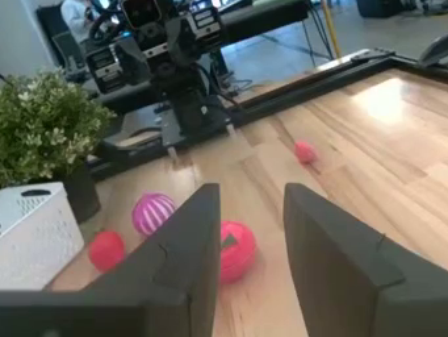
The fruits at column 237, row 246 is located 27.5 centimetres from the end effector's fingertips.
